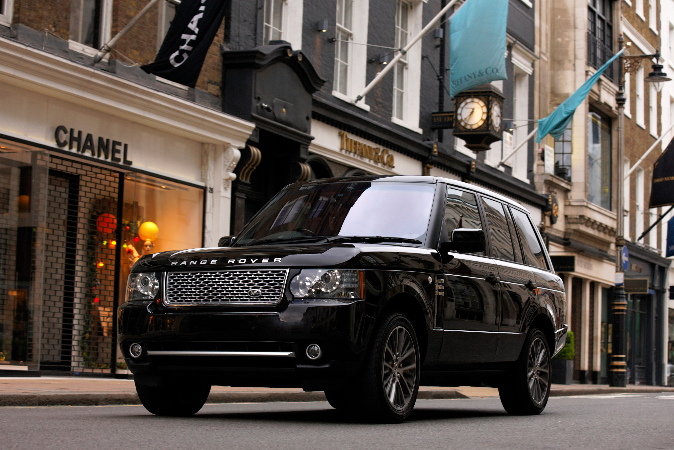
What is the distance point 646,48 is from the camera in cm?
4194

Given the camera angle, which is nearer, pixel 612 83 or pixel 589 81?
pixel 589 81

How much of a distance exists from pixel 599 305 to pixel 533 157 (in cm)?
635

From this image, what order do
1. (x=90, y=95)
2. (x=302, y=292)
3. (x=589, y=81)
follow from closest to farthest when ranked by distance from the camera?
(x=302, y=292) < (x=90, y=95) < (x=589, y=81)

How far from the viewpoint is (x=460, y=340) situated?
814cm

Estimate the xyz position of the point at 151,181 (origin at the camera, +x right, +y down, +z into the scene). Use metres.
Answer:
(-2.87, -0.67, 15.27)

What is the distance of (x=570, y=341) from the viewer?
25933 millimetres

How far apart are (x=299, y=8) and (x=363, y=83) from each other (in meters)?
2.70

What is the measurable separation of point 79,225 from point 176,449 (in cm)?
923

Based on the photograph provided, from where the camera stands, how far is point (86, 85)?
529 inches

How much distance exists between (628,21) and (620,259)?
1541 centimetres

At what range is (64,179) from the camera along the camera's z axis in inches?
542

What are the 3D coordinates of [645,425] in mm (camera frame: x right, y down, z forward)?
(2654, 1722, 8534)

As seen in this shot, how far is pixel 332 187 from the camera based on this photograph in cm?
842

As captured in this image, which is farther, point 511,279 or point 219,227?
point 219,227

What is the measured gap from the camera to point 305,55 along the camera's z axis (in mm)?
17692

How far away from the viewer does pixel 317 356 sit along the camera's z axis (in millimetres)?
6704

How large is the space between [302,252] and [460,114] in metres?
16.8

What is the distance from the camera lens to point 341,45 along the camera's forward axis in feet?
67.8

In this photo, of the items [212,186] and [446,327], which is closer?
[446,327]

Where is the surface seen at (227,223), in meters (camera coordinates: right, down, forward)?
(-1.82, -0.02, 16.41)

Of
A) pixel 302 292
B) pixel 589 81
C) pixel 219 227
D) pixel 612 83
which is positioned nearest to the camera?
pixel 302 292

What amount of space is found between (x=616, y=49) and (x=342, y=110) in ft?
70.8
